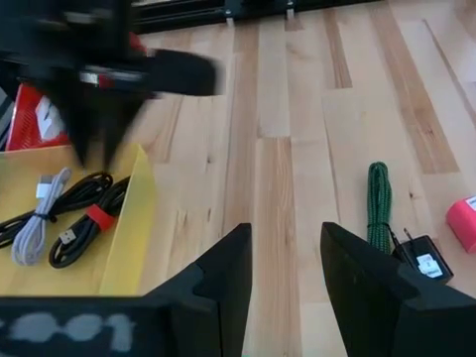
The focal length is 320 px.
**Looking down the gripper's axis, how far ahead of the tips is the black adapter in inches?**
5.4

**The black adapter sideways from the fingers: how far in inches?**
right: 4.8

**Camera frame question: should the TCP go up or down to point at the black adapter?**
down

